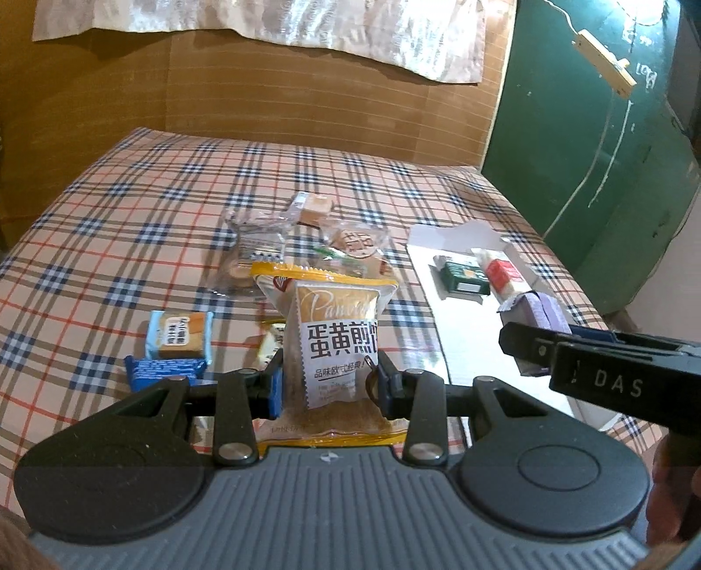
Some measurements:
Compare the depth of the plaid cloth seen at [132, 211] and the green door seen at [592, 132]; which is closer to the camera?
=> The closer one is the plaid cloth.
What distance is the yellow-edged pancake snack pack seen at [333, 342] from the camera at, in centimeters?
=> Estimated at 12.5 centimeters.
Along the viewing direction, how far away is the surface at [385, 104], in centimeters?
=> The camera is 82.5 centimeters from the surface at [385, 104].
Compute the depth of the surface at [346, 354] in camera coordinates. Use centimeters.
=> About 12.4 centimeters.
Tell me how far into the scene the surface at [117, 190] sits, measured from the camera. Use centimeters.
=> Looks like 40.0 centimeters.
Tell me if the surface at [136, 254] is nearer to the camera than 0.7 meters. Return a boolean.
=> True
